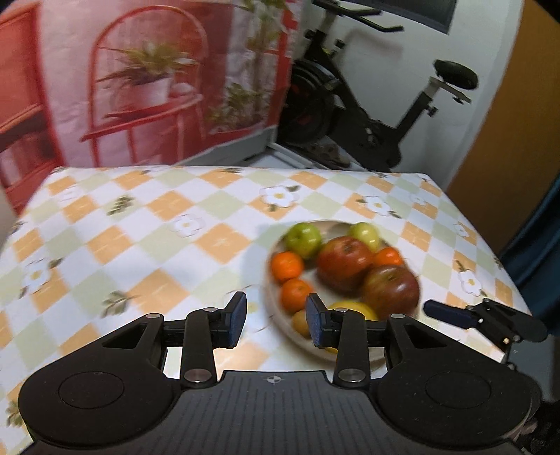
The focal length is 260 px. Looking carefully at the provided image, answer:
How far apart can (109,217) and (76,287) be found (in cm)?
12.3

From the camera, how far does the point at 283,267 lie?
0.283 metres

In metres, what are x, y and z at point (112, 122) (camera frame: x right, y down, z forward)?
(-0.477, -0.337, 0.609)

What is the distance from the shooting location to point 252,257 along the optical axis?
326 mm

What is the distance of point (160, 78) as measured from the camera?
0.645m

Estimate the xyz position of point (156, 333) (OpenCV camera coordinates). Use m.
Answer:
(-0.042, 0.035, 0.082)

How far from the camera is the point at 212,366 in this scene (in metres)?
0.066

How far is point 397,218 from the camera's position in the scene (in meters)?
0.427

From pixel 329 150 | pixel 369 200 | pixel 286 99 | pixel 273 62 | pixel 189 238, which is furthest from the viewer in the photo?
pixel 329 150

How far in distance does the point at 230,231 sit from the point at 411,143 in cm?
131.4

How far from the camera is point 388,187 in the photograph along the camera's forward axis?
49.7 cm

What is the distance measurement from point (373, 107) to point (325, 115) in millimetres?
322

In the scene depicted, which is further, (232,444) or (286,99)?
(286,99)

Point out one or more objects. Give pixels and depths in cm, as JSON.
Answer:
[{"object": "plate", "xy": [268, 298], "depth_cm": 26.5}, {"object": "exercise bike", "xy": [368, 119], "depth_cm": 94.4}]

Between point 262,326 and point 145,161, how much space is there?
2.521 ft

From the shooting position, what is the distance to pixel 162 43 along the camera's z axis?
0.561 m

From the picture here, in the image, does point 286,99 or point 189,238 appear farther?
point 286,99

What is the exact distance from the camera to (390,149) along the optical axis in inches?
43.00
